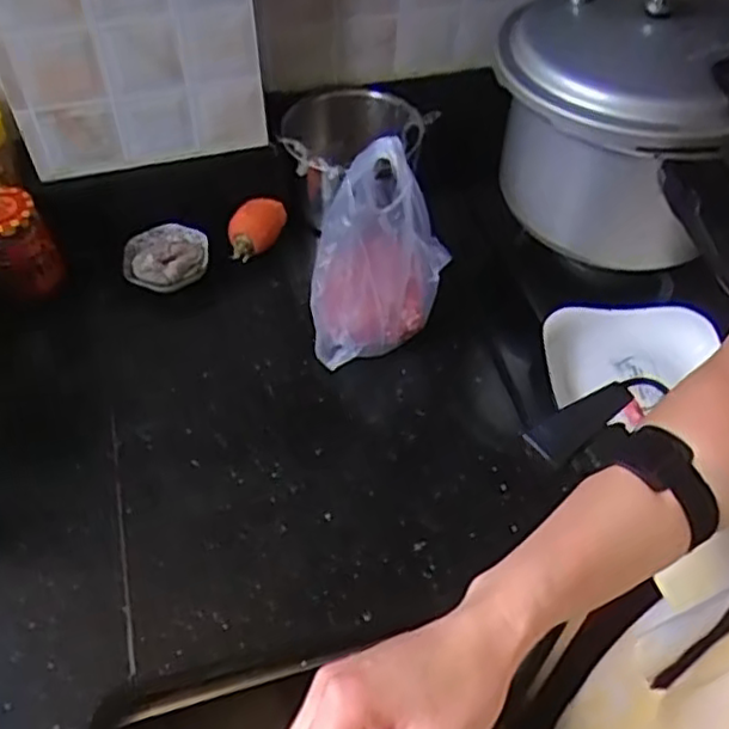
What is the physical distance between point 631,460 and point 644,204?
36.9cm

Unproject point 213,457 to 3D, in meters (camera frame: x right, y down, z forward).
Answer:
(-0.140, 0.086, 0.707)

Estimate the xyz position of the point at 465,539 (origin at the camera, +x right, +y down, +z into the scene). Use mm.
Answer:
(87, 151, 660)

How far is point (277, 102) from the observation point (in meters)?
0.853

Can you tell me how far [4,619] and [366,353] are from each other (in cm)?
38.8

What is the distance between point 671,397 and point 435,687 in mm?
228

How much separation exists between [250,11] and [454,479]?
1.574 ft

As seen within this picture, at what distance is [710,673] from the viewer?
0.485 meters

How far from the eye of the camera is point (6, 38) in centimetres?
67.9

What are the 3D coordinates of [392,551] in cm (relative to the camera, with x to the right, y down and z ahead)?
(2.4, 16.0, 65.3)

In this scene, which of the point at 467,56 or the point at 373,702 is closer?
the point at 373,702

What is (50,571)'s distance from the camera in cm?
62.8

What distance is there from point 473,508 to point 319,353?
0.223 meters

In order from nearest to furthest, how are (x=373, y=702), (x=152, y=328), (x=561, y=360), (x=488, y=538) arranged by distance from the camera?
(x=373, y=702) < (x=488, y=538) < (x=561, y=360) < (x=152, y=328)

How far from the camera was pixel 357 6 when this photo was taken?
844 millimetres

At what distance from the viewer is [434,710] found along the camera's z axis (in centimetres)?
34.5

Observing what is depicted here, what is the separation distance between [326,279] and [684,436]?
1.226 feet

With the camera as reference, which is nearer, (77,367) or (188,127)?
(188,127)

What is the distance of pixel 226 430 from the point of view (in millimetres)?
725

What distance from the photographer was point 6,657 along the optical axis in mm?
591

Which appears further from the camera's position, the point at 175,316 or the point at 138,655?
the point at 175,316

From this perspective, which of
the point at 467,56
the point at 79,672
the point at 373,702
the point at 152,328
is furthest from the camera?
the point at 467,56

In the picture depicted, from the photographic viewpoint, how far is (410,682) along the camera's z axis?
0.348 meters
